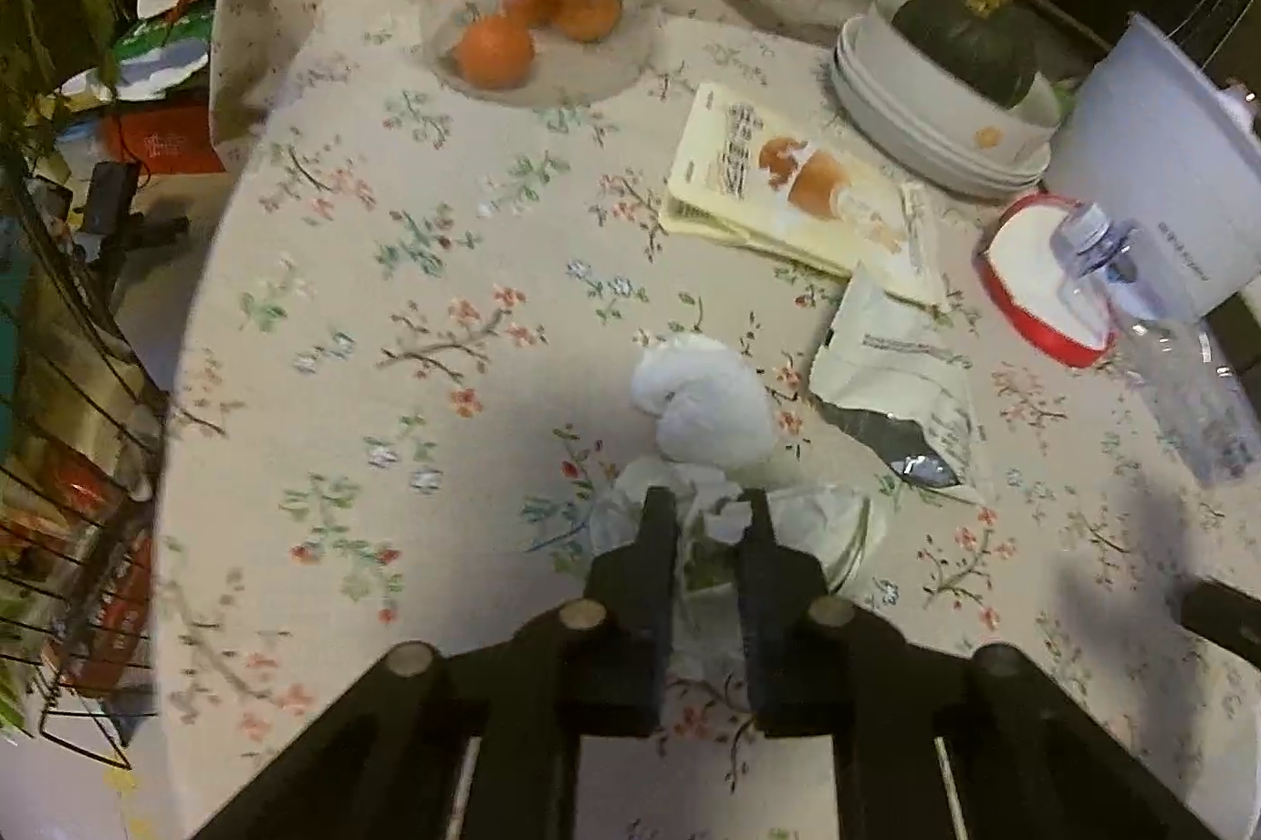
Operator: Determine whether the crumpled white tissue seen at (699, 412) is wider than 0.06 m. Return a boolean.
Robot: false
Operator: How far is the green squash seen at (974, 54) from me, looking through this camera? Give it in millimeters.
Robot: 269 mm
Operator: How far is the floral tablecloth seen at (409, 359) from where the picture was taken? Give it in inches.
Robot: 6.8 in
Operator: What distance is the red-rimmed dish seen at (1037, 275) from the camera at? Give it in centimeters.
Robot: 30.2 cm
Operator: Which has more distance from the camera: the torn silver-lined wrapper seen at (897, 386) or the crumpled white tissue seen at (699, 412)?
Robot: the torn silver-lined wrapper
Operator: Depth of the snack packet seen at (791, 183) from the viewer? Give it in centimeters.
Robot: 24.9 cm
